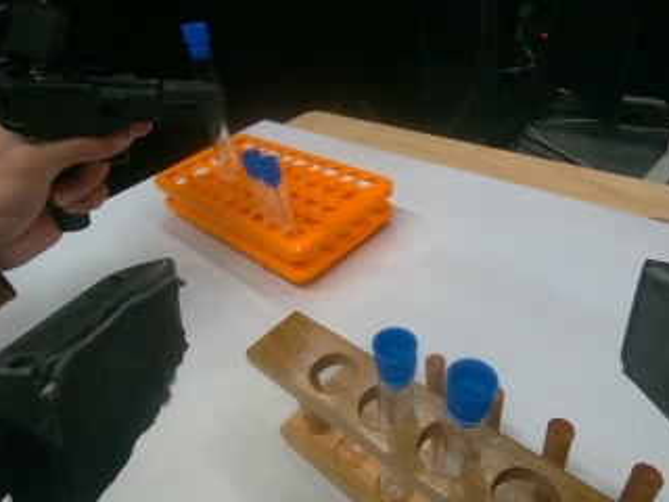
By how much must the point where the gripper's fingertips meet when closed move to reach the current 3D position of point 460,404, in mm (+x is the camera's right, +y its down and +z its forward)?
(26, 42, 30)

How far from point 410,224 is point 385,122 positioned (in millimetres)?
1331

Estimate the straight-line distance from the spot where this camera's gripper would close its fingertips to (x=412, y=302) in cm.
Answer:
24.5

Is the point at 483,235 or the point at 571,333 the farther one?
the point at 483,235

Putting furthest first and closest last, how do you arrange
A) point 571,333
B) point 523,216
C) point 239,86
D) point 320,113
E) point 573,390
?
1. point 239,86
2. point 320,113
3. point 523,216
4. point 571,333
5. point 573,390

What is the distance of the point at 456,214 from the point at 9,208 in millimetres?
349

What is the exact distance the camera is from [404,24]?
54.78 inches

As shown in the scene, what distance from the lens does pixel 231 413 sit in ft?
0.987

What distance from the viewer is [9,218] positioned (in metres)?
0.295

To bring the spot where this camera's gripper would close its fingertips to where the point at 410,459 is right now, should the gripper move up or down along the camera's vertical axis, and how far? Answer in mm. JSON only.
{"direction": "down", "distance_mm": 71}

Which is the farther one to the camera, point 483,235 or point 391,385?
point 483,235

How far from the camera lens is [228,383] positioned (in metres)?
0.320

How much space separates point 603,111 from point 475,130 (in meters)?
0.443

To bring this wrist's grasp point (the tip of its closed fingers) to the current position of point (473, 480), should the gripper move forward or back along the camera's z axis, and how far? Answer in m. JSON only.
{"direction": "forward", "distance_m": 0.045}

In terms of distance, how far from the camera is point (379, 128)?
2.185ft

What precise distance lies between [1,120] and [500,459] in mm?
323

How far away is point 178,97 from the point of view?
309 millimetres

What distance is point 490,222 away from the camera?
0.412 meters

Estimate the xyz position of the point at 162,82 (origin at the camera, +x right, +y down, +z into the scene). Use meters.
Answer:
(-0.121, -0.119, 0.324)

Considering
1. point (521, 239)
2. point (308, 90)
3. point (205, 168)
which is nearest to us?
point (521, 239)

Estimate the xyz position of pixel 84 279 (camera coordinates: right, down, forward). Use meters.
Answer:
(-0.244, 0.028, 0.454)

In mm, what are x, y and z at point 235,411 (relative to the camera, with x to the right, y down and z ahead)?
(-65, 105, 301)

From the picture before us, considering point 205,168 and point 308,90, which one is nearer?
point 205,168

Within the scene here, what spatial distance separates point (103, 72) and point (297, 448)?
0.287 m

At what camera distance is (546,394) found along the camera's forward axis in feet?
0.883

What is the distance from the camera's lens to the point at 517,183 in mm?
491

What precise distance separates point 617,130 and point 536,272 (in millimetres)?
1782
